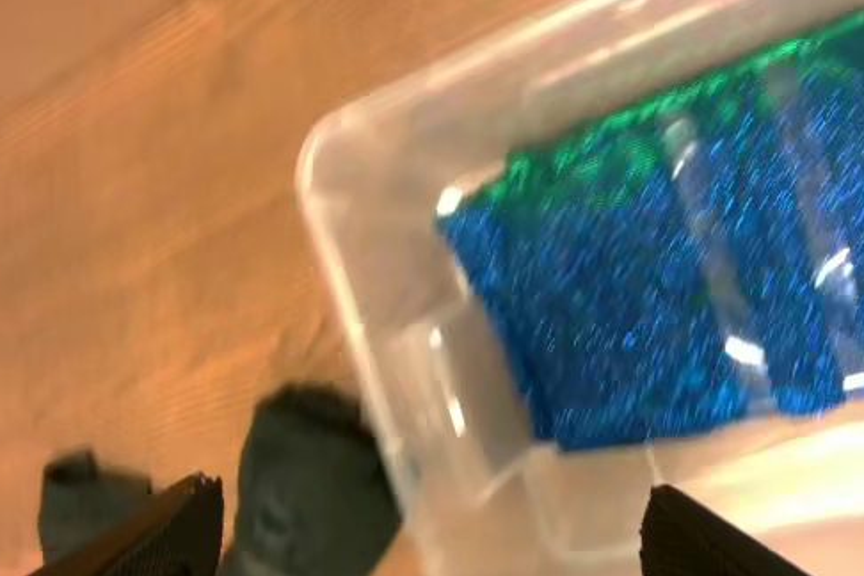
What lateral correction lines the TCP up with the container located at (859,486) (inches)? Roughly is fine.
right 9

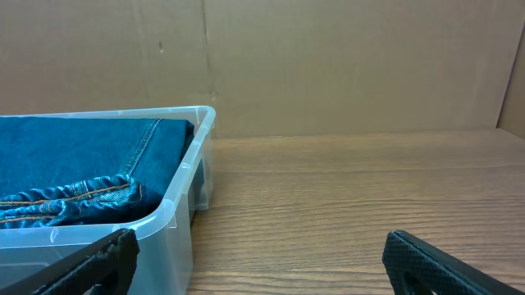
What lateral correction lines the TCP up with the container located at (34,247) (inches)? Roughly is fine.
left 6

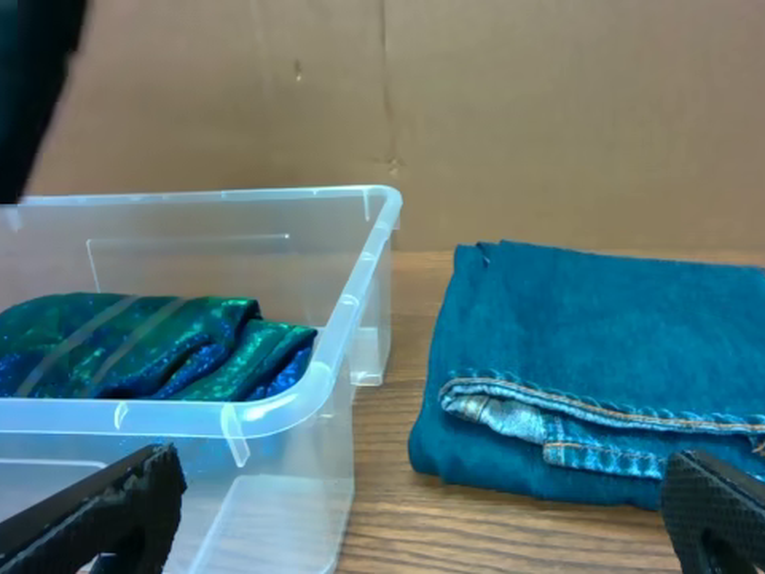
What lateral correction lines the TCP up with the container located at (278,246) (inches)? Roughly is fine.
left 5

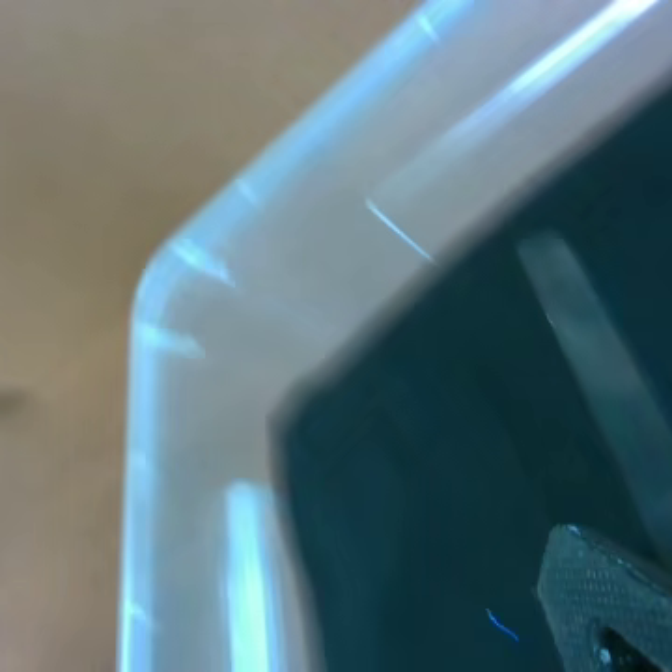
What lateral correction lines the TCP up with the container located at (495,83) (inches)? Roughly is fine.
right 3

